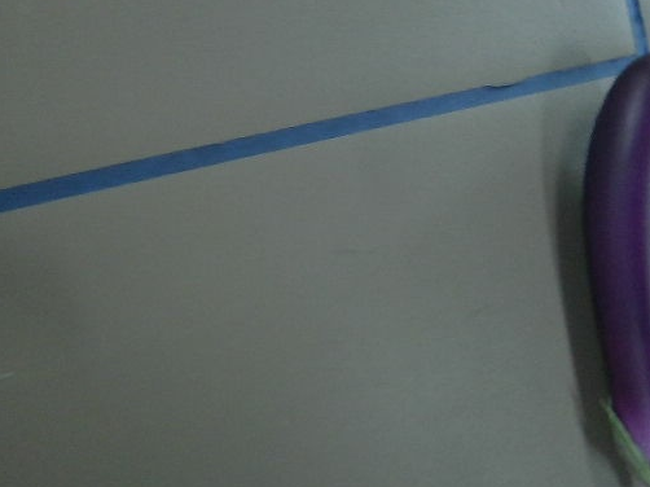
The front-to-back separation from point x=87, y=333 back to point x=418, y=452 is 0.053 m.
